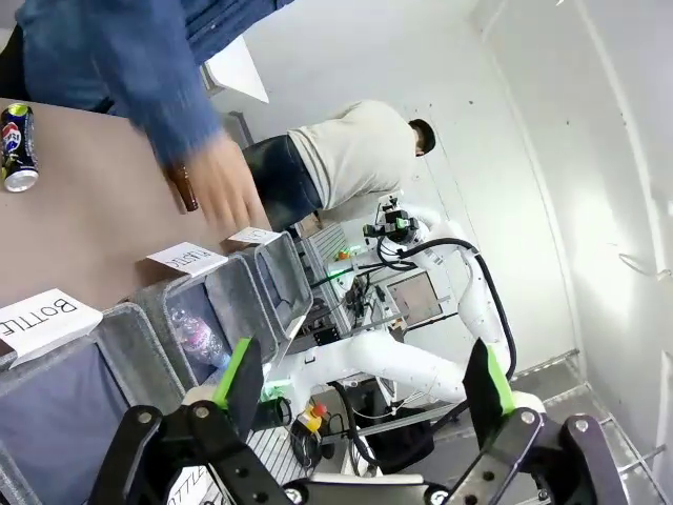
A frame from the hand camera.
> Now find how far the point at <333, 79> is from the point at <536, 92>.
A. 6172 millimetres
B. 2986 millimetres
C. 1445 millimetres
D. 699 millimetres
C
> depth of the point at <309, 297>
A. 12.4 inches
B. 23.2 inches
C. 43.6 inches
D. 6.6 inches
C
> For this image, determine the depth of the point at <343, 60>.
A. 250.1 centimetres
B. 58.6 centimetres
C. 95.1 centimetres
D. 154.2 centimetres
A
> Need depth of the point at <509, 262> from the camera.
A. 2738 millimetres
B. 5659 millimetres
A
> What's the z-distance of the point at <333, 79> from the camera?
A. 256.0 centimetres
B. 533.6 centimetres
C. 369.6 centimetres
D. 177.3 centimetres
A
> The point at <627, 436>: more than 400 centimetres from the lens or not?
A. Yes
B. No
B
